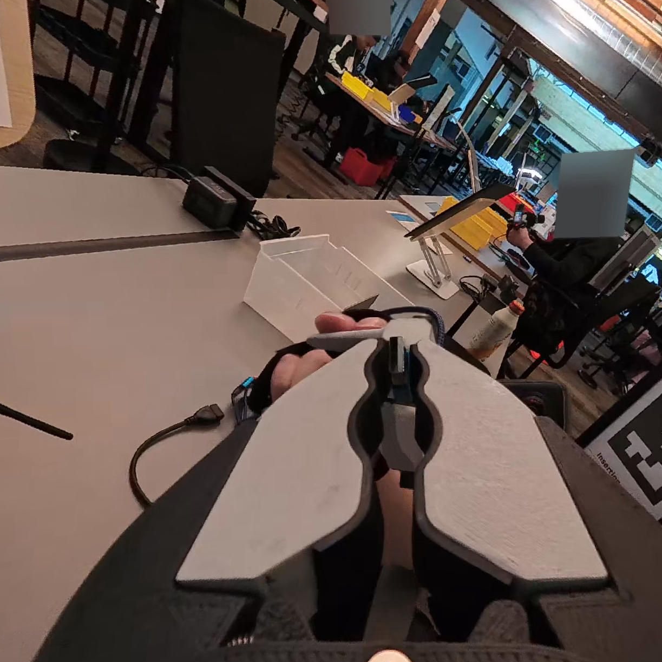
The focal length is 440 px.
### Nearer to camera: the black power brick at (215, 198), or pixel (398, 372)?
Looks like pixel (398, 372).

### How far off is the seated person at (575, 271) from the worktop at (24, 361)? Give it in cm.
They're about 232.2cm apart.

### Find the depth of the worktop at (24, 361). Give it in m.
That's 0.456m.

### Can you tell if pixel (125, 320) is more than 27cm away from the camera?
Yes

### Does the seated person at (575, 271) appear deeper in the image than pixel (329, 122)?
No

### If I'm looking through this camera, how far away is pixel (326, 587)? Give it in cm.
About 6.6cm from the camera.

